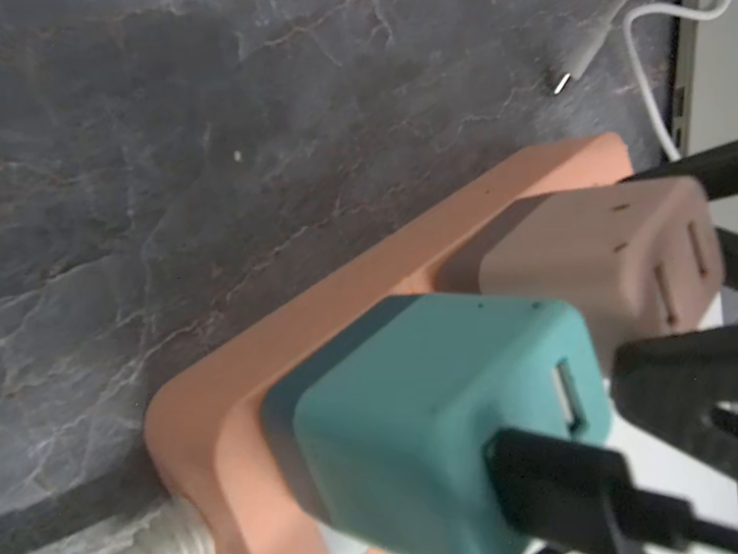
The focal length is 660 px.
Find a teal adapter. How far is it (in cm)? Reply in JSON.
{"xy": [382, 419], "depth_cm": 9.3}
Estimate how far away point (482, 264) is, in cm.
13.5
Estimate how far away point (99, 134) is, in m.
0.13
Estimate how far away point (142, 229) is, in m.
0.14
